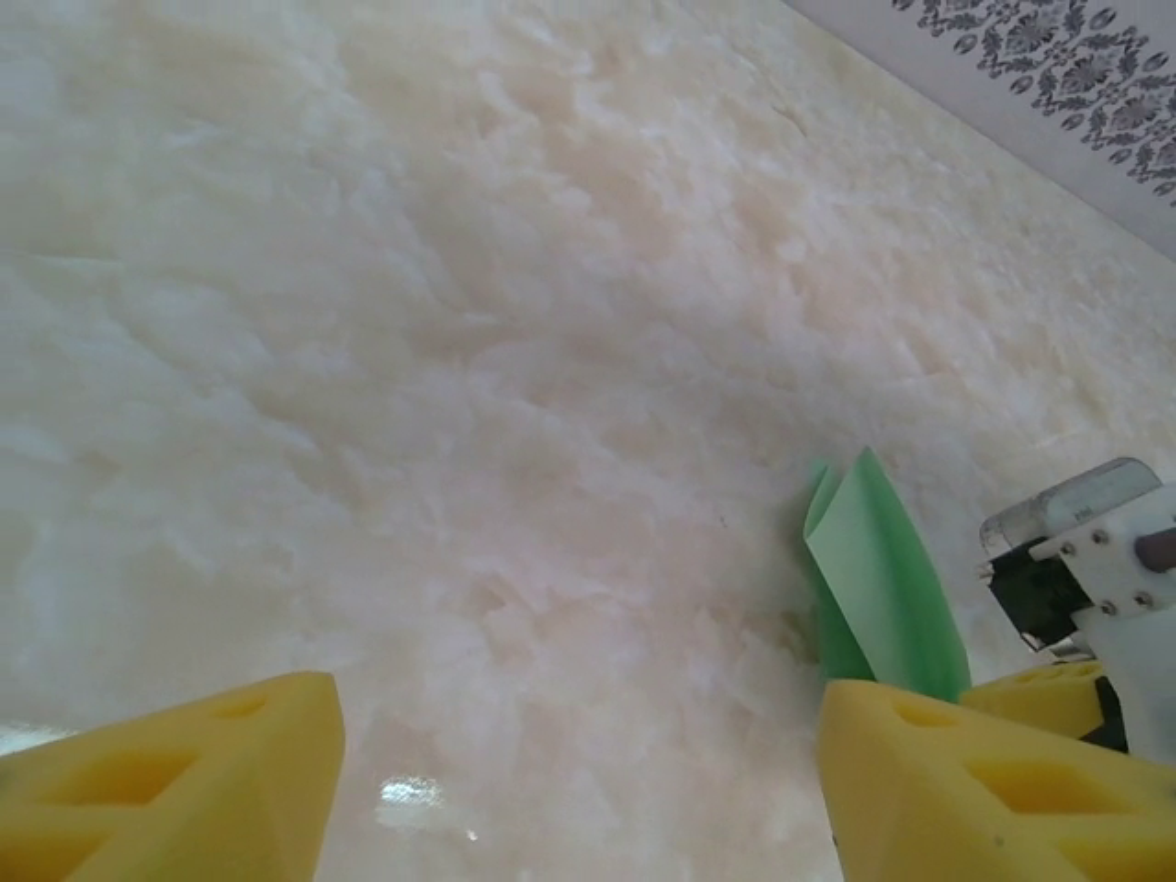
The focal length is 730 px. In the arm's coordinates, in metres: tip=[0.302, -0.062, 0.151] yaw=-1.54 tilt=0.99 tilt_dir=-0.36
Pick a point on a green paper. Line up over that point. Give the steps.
Green paper: at (888, 625)
Where the gripper would land: (330, 745)
Offset right in the picture ≈ 0.181 m
Offset up in the picture ≈ 0.043 m
Picture right, in the arm's axes = (cos(yaw), sin(yaw)) = (cos(-1.54), sin(-1.54)) = (0.031, -1.000)
Picture up, in the arm's axes = (-sin(yaw), cos(yaw)) = (1.000, 0.031)
Move = offset right × picture right + offset up × picture up = 0.181 × (0.031, -1.000) + 0.043 × (1.000, 0.031) = (0.049, -0.180) m
Goal = tip + move = (0.302, -0.062) + (0.049, -0.180) = (0.351, -0.242) m
Length of the move = √(0.049² + (-0.180)²) = 0.187 m
Already lined up (within 0.02 m)? 0.187 ≥ 0.02, so no
